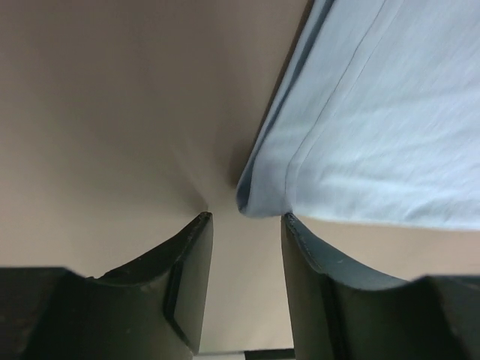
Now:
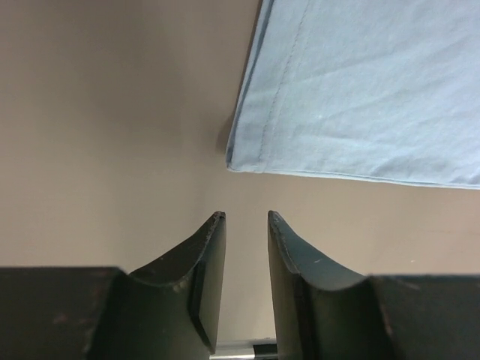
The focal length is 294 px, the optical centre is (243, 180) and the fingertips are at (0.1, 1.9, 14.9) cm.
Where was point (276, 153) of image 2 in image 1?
[299, 195]
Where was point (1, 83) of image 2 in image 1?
out of view
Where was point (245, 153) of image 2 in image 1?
[264, 196]
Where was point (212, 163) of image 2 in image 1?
[219, 199]
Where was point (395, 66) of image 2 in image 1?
[463, 103]
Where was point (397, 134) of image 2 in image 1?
[443, 176]
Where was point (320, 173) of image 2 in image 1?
[347, 217]
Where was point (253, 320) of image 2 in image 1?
[249, 333]
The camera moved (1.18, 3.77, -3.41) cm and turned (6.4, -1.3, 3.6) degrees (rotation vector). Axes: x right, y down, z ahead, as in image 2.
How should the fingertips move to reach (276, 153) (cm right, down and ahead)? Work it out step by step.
In image 1: (299, 195)
Lens distortion: small
Corrected for the turn = (299, 195) rotated by (-6.4, 1.3, -3.6) degrees = (309, 225)
Shift in y = 225 − 153 = 72 px
Pixels from centre = 225 − 180 = 45 px
Depth = (focal length × move down − pixels from centre × move ahead) ÷ shift = (294 × 3.77 − 45 × (-3.41)) ÷ 72 = (1108.38 − (-153.45)) ÷ 72 = 1261.83 ÷ 72 = 17.5 cm
Right of the camera = (x − centre x) × depth ÷ focal length = (276 − 243) × 17.5 ÷ 294 = 2.0 cm
Down from the camera = (y − centre y) × depth ÷ focal length = (153 − 180) × 17.5 ÷ 294 = -1.6 cm
Offset = (right, down, depth) − fingertips = (2.0, -1.6, 17.5) − (0.1, 1.9, 14.9) = (1.9, -3.5, 2.6) cm
Between the fingers? no
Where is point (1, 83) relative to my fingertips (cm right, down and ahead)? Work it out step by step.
In image 1: out of view, so can't triangulate
Depth ≈ 13.9 cm
Right of the camera ≈ -11.6 cm
Down from the camera ≈ -4.6 cm
Offset = (right, down, depth) − fingertips = (-11.6, -4.6, 13.9) − (0.1, 1.9, 14.9) = (-11.7, -6.5, -1.0) cm
Between the fingers? no
